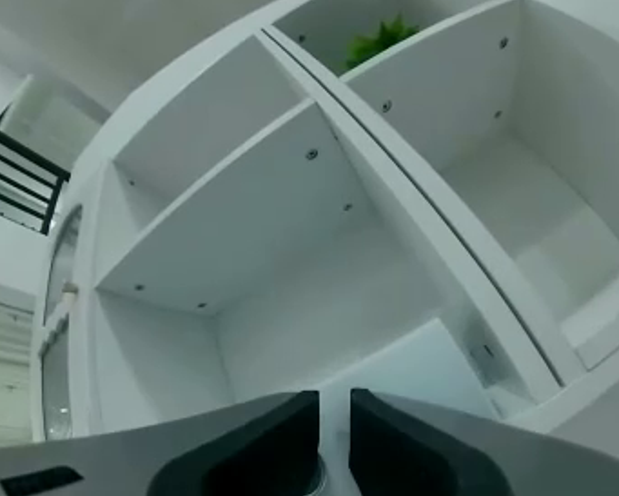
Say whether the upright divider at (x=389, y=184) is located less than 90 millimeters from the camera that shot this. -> no
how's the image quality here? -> it's a bit soft and dim, with a cool tint and curved wide-angle distortion.
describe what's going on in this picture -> a gripper with two dark fingers is pointed at a white shelving unit seen from a low, tilted angle. the shelves are mostly empty, with some green leaves showing near the top. there's a dark railing off to the left.
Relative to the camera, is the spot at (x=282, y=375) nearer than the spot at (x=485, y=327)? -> no
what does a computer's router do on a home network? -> passes data between your devices and the internet
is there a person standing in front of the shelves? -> no, nobody is in view
